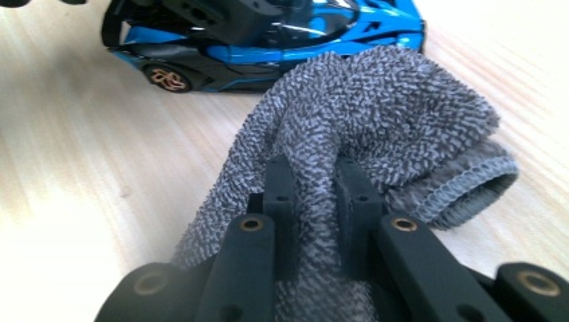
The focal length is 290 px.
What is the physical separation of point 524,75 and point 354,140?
0.343 feet

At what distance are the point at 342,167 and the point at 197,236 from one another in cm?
4.8

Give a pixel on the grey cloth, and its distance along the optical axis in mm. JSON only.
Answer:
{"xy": [375, 114], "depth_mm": 84}

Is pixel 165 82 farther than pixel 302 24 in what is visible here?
Yes

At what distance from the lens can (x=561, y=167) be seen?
0.115 metres

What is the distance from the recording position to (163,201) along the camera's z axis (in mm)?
133

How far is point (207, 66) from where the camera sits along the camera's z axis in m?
0.133

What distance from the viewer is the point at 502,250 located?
0.107 m

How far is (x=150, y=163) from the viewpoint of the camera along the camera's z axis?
142 millimetres

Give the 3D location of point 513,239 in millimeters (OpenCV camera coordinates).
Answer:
(86, 29, 108)

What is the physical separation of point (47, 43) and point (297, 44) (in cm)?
17.0

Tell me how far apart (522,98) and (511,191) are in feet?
0.147

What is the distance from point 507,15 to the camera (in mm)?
145

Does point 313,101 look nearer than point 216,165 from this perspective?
Yes

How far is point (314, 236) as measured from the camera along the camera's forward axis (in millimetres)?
76

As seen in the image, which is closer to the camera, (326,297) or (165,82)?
(326,297)

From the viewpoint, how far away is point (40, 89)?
0.560 ft

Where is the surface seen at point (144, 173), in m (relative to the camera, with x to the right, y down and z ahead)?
(-0.067, 0.006, 0.140)
